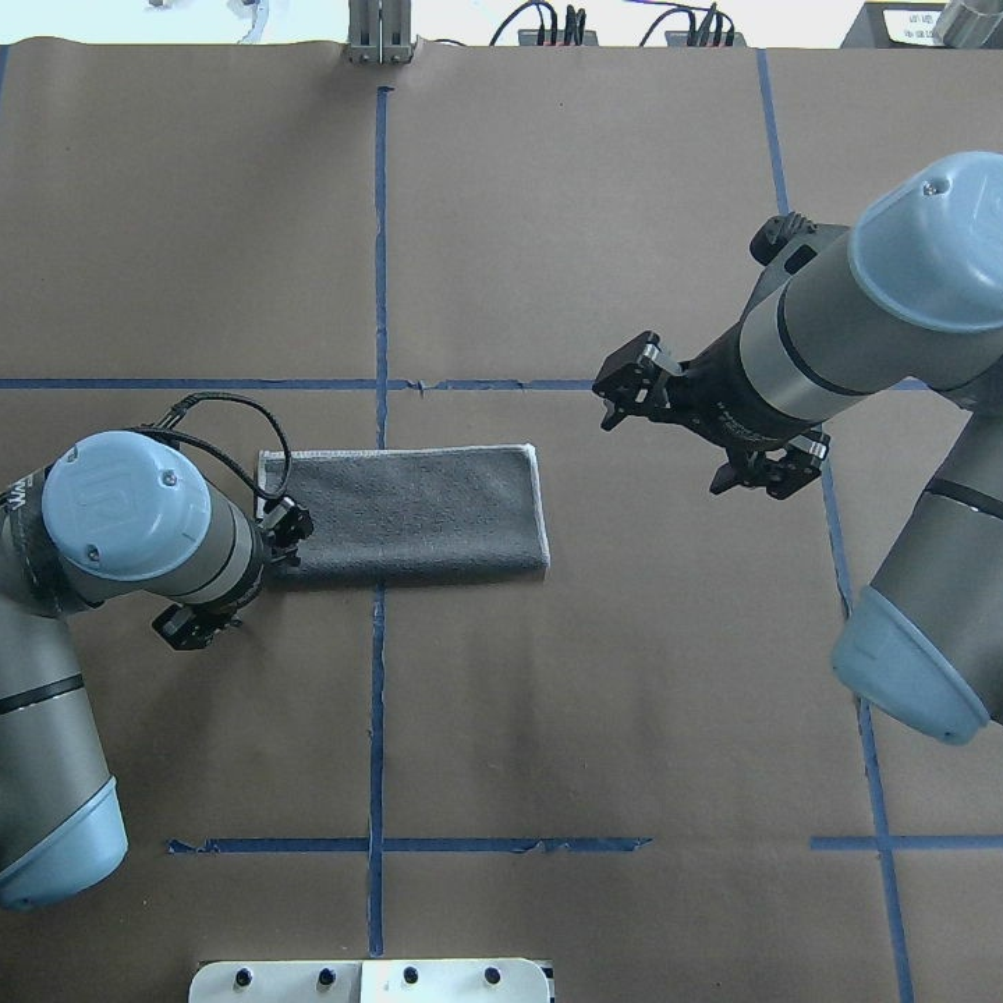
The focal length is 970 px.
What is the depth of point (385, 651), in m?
0.812
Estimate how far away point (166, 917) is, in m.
0.737
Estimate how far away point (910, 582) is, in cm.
46.1
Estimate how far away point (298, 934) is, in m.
0.733
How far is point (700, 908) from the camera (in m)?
0.741
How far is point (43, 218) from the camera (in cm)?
95.6
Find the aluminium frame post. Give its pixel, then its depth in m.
(379, 31), 0.992 m
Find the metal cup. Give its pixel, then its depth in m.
(963, 24), 1.078 m
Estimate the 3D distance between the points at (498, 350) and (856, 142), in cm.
44.2
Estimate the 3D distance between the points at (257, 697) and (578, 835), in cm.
27.7
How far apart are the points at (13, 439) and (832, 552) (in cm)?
72.8
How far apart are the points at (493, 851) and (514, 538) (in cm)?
25.2
